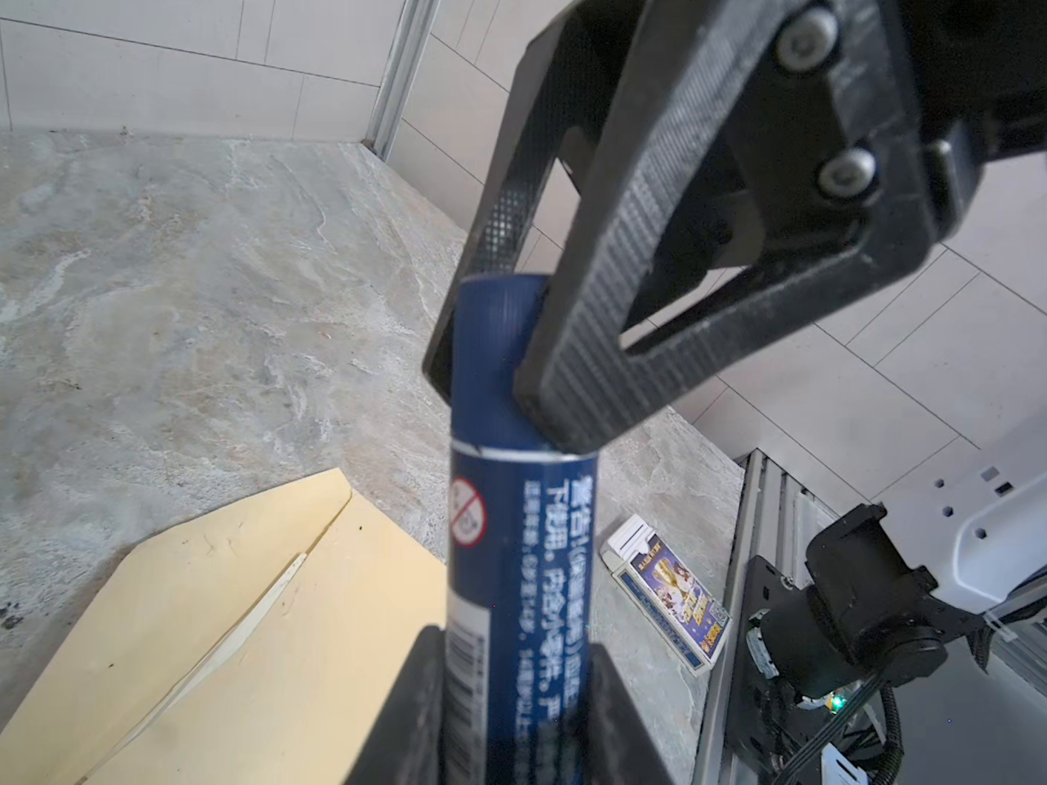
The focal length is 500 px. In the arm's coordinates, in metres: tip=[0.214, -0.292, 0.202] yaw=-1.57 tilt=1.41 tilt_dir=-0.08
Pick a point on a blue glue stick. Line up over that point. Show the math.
Blue glue stick: at (519, 551)
Spot straight below the gripper: (493, 656)
Error right in the image ≈ -0.010 m, after correcting for the viewing angle (in raw pixels, the point is right of the landing spot)
Error up in the image ≈ 0.000 m
Image right, in the arm's axes = (cos(yaw), sin(yaw)) = (cos(-1.57), sin(-1.57)) = (0.001, -1.000)
Image up, in the arm's axes = (-sin(yaw), cos(yaw)) = (1.000, 0.001)
Move = error right · image right + error up · image up = -0.010 · (0.001, -1.000) + 0.000 · (1.000, 0.001) = (0.000, 0.010) m
Target = tip + move = (0.214, -0.292) + (0.000, 0.010) = (0.214, -0.282) m
Distance to move = √(0.000² + 0.010²) = 0.010 m
Lined up before moving (within 0.02 m)? 0.010 < 0.02, so yes
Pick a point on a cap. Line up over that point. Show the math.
Cap: at (493, 350)
Spot straight below the gripper: (493, 656)
Error right in the image ≈ -0.023 m
Error up in the image ≈ 0.017 m
Image right, in the arm's axes = (cos(yaw), sin(yaw)) = (cos(-1.57), sin(-1.57)) = (0.001, -1.000)
Image up, in the arm's axes = (-sin(yaw), cos(yaw)) = (1.000, 0.001)
Move = error right · image right + error up · image up = -0.023 · (0.001, -1.000) + 0.017 · (1.000, 0.001) = (0.017, 0.023) m
Target = tip + move = (0.214, -0.292) + (0.017, 0.023) = (0.231, -0.269) m
Distance to move = √(0.017² + 0.023²) = 0.029 m
Lined up before moving (within 0.02 m)? 0.029 ≥ 0.02, so no
